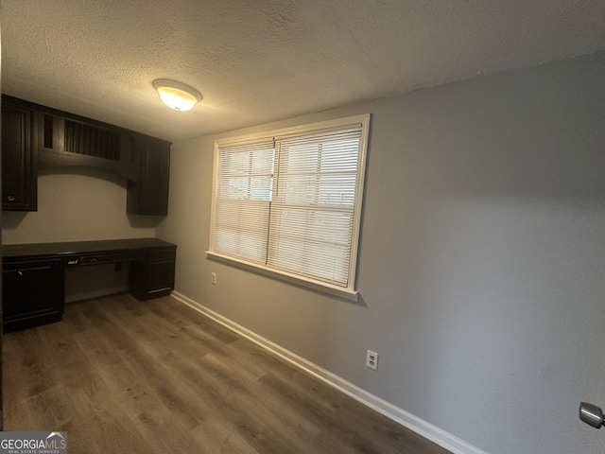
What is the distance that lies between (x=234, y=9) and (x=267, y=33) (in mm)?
183

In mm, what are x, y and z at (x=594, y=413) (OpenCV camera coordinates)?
(1043, 667, 938)

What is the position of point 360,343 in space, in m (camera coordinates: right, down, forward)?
(0.44, 0.88, 1.98)

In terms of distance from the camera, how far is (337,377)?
6.87 feet

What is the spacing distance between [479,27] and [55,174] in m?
4.03

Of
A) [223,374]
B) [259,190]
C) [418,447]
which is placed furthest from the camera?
[259,190]

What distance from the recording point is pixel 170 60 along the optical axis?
1619 millimetres

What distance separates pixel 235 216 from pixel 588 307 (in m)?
2.72

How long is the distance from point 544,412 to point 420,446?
2.36 feet

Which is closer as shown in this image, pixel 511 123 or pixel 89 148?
pixel 511 123

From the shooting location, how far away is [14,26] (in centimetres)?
142

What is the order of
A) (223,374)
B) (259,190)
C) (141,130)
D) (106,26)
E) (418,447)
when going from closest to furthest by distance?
(106,26) < (418,447) < (223,374) < (259,190) < (141,130)

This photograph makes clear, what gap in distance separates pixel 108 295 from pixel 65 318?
2.21ft

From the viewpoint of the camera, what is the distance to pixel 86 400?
5.80 ft

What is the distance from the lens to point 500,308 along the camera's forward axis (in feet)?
4.93

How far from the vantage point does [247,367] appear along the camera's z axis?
226cm

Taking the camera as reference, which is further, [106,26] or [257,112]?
[257,112]

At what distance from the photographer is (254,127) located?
2.69 meters

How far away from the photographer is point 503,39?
1.27 m

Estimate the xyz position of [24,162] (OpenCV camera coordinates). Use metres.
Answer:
(-2.67, -0.62, 2.52)

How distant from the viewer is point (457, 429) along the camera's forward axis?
1.63 m

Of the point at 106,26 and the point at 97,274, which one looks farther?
the point at 97,274

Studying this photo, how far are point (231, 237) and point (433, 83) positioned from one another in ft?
7.55
